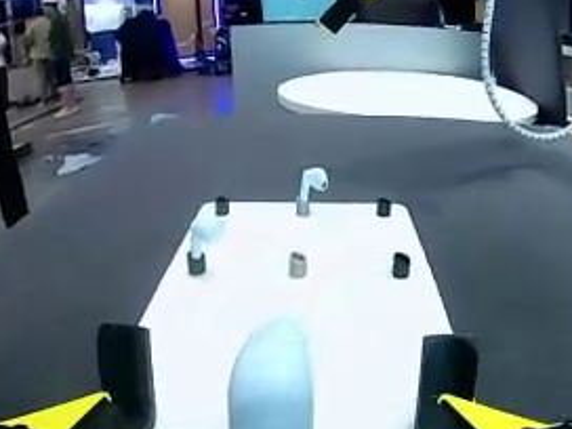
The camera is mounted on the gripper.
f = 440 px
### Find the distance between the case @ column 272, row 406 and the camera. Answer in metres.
~0.100 m

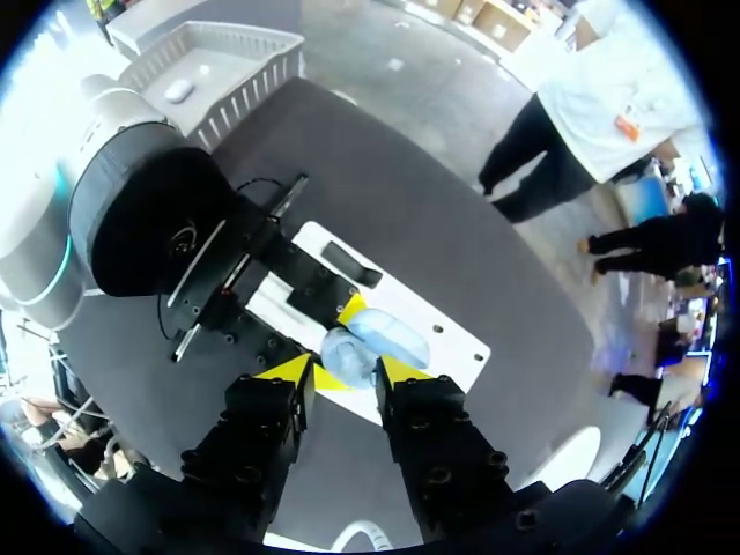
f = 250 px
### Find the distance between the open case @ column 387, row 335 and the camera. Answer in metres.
~0.109 m

